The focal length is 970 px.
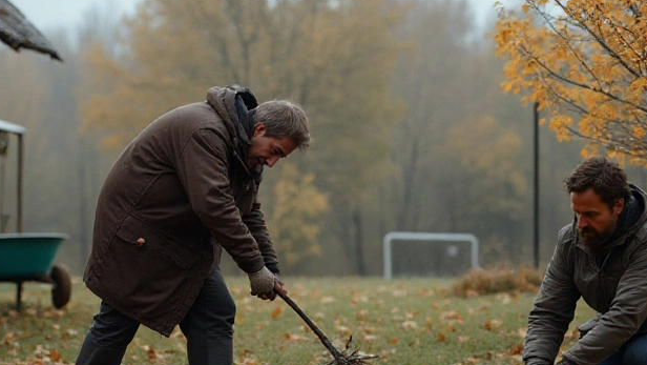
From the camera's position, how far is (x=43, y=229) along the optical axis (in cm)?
3920

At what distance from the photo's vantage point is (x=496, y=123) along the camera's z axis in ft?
112

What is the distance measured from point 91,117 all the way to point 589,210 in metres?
22.8

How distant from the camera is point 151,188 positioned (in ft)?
16.5

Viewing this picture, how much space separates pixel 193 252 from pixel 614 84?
3.86m

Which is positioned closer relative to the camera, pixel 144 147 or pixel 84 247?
pixel 144 147

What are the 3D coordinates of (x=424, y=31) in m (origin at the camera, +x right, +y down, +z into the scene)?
(3.89, -5.77, 37.34)

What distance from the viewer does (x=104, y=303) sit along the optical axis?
503 centimetres

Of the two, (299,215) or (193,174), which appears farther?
(299,215)

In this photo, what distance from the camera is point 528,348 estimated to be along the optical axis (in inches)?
184

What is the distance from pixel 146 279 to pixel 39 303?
7286 millimetres

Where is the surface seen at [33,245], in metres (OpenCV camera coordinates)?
(-3.09, 0.67, 10.33)

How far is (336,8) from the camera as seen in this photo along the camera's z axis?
27075mm

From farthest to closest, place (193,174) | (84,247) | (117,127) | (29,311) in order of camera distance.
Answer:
(84,247)
(117,127)
(29,311)
(193,174)

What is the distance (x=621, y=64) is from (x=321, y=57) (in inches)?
792

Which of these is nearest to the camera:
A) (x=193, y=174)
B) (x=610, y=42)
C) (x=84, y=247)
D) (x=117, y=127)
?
(x=193, y=174)

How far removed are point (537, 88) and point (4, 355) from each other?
4797 mm

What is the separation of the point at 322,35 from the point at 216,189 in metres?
21.7

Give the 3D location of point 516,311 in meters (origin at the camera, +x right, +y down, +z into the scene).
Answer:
(2.08, 1.39, 10.33)

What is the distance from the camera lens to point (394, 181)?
123ft

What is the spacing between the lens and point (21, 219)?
49.5 ft

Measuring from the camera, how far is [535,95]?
24.1ft

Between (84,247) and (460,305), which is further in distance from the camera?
(84,247)
